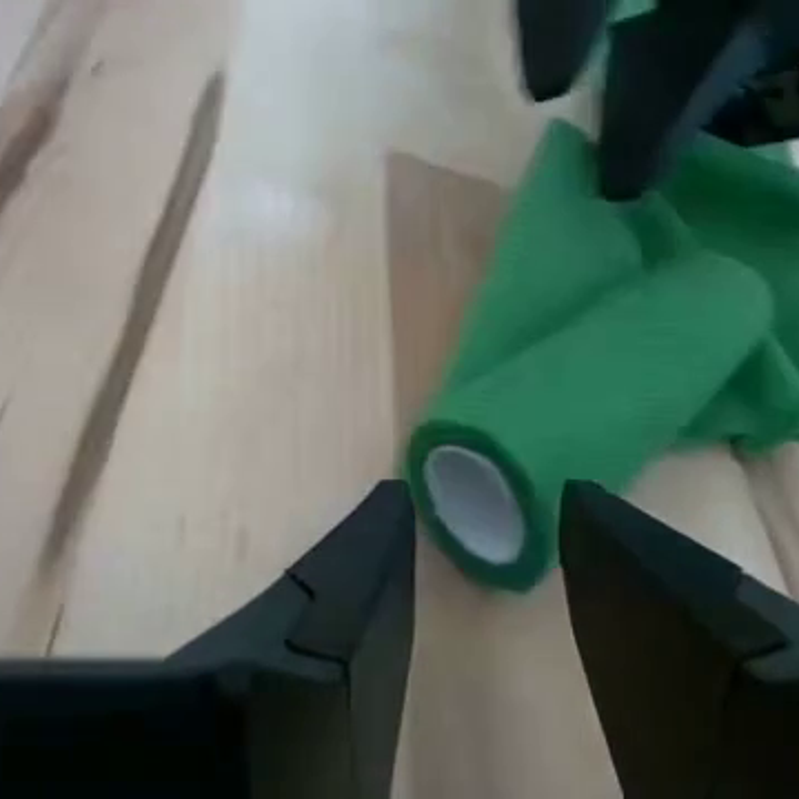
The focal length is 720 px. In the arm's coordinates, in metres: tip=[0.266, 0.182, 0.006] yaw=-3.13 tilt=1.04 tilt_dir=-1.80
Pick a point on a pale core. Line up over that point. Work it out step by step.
Pale core: pixel (476, 509)
Where the gripper would land: (433, 576)
Offset right in the picture ≈ 0.004 m
Offset up in the picture ≈ 0.009 m
Picture right, in the arm's axes = (cos(yaw), sin(yaw)) = (cos(-3.13), sin(-3.13)) = (-1.000, -0.012)
Picture up, in the arm's axes = (-sin(yaw), cos(yaw)) = (0.012, -1.000)
Move = offset right * picture right + offset up * picture up = 0.004 * (-1.000, -0.012) + 0.009 * (0.012, -1.000) = (-0.004, -0.009) m
New position = tip + move = (0.266, 0.182) + (-0.004, -0.009) = (0.262, 0.173) m
Distance to move = sqrt((-0.004)^2 + (-0.009)^2) = 0.010 m
Already lined up (within 0.02 m)? 0.010 < 0.02, so yes
